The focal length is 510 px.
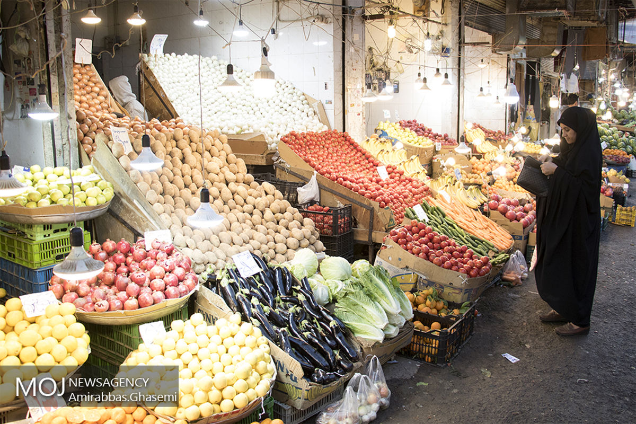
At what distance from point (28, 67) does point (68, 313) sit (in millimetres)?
3137

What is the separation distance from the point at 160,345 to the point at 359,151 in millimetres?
6156

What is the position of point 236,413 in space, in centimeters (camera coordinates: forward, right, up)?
(297, -48, -118)

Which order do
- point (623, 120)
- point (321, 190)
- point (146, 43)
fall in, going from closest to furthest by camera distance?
point (321, 190) → point (146, 43) → point (623, 120)

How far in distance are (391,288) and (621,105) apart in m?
30.8

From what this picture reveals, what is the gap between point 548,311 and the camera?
19.2 feet

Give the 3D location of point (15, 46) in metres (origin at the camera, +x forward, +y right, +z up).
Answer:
(5.07, -3.03, 1.66)

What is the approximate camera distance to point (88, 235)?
14.1 ft

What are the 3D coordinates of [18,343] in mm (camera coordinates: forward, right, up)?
(2881, -1702, -746)

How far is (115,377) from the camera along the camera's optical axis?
308cm

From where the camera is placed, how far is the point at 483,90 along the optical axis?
15.6 m

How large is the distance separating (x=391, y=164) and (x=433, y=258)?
13.1ft

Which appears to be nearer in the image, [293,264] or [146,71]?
[293,264]

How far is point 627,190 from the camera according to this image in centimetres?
1234

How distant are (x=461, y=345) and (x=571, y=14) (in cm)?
1146

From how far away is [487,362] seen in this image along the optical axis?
15.3ft

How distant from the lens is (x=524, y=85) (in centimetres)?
1803

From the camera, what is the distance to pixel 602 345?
5000mm

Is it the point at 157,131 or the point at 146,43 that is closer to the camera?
the point at 157,131

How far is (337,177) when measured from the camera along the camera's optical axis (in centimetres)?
728

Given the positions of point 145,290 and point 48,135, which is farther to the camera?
point 48,135

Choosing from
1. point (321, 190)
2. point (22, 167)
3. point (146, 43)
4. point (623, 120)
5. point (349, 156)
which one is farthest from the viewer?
point (623, 120)

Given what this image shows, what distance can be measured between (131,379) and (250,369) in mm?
707
